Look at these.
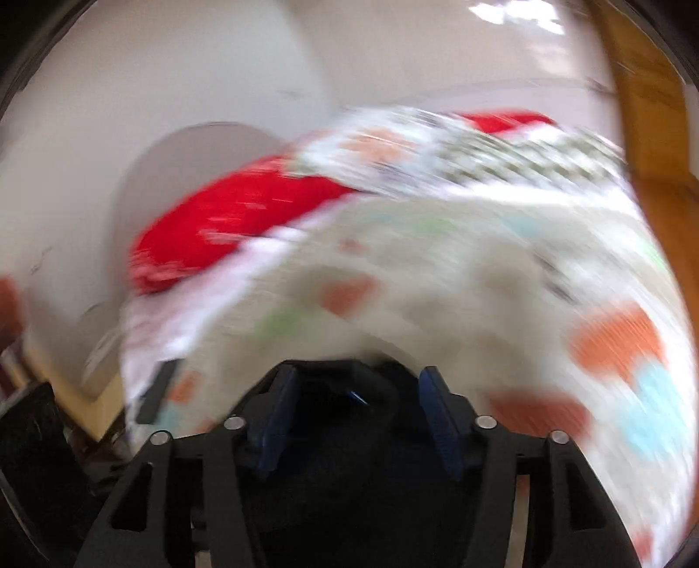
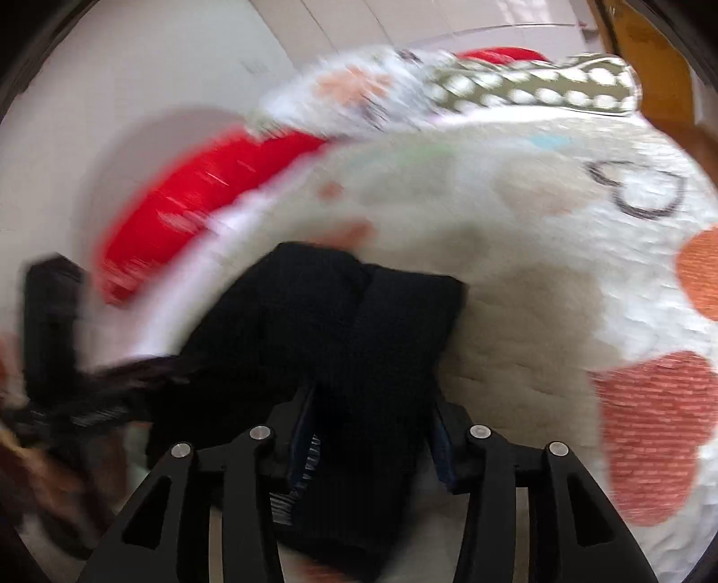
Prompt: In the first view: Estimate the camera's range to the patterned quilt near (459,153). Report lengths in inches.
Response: approx. 19.2 inches

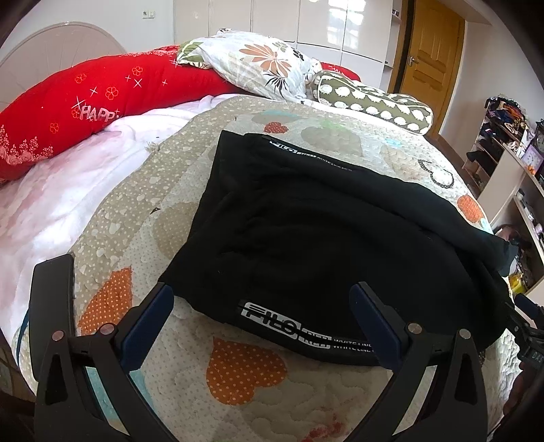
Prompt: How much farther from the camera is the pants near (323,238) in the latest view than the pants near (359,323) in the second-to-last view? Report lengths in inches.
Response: 2.5 inches

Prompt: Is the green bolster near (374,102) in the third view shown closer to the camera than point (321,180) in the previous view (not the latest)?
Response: no

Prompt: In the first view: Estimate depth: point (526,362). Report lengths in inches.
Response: approx. 7.9 inches

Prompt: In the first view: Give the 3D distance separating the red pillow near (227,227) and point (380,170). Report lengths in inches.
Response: approx. 19.0 inches

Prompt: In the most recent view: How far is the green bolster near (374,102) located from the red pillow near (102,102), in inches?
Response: approx. 30.5 inches

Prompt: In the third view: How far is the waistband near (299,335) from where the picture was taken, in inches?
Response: approx. 5.4 inches

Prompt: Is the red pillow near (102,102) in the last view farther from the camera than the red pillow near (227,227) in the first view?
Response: no

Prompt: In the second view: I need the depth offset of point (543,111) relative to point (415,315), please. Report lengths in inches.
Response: approx. 5.8 inches

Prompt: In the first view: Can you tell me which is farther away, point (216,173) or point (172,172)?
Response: point (216,173)

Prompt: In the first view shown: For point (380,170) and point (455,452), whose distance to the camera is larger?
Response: point (380,170)

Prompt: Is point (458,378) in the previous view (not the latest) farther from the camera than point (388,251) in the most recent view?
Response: no

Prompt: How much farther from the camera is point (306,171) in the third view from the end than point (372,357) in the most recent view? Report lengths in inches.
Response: 22.6 inches

